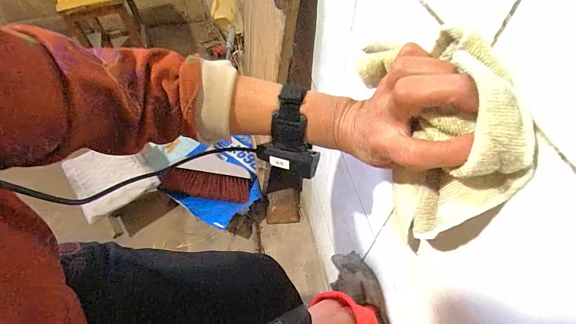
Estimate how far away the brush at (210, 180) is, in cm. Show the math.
Opposite edges: (161, 176), (250, 187)
Actual size across the line of sight: about 33.8 cm
Size in pixels = sqrt((250 - 161)^2 + (187 - 176)^2) = 90 px
Focal length: about 300 px
Distance from the camera = focal length * actual size / size in pixels = 300 * 33.8 / 90 = 112.7 cm
